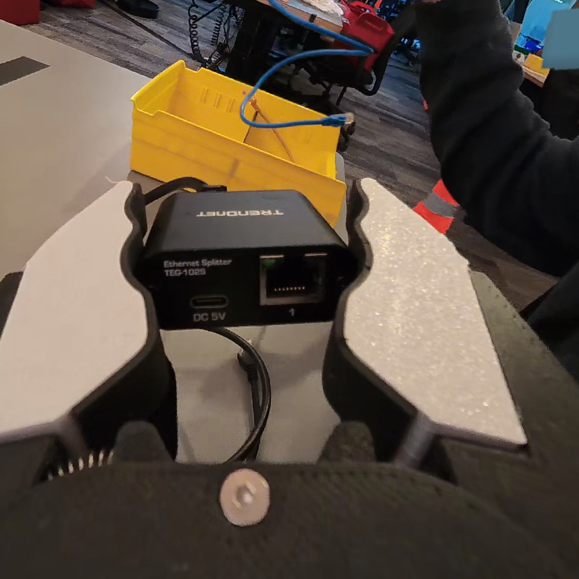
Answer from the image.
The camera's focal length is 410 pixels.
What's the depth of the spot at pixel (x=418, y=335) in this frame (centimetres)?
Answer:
7.9 centimetres
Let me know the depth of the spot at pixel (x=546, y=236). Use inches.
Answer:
18.1 inches
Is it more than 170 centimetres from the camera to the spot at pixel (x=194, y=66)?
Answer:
yes
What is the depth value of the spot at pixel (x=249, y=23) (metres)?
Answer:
1.597 metres
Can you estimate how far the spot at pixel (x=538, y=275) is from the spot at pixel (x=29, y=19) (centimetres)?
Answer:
344.1 centimetres
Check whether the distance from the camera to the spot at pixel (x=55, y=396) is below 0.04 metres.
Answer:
no
